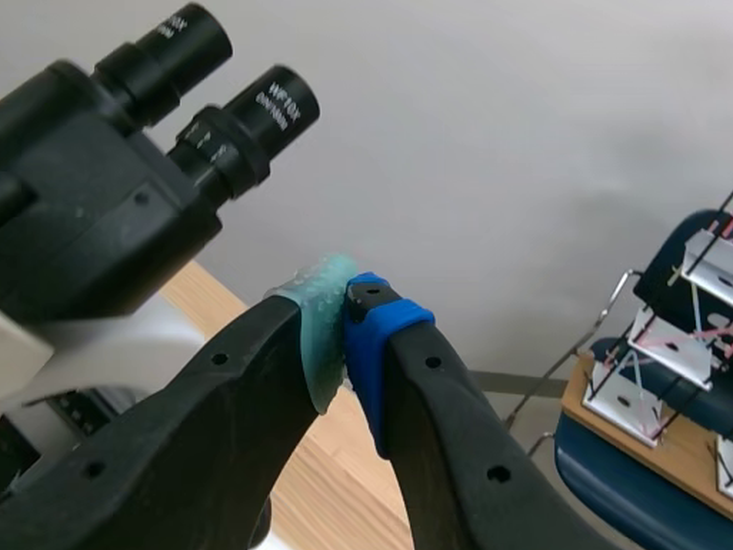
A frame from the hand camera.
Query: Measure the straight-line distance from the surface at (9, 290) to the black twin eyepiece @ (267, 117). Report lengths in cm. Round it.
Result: Just about 11cm.
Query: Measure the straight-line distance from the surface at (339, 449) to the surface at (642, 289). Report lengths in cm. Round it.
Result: Just about 84cm.
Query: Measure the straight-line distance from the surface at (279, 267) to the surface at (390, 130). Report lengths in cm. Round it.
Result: Just about 44cm.
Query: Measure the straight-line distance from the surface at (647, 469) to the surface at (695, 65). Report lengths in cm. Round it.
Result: Just about 78cm.
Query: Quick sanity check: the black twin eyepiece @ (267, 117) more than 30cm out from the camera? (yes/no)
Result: No.
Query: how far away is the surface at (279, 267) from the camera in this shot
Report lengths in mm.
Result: I'd say 1362mm.
